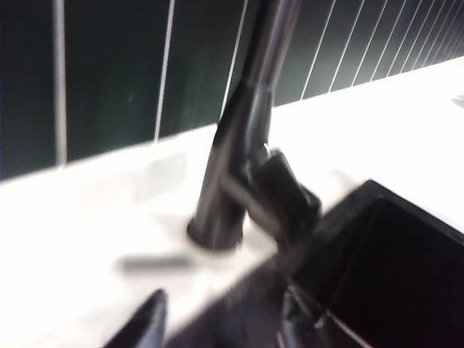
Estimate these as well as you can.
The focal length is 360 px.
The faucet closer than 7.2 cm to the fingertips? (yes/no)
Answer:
no
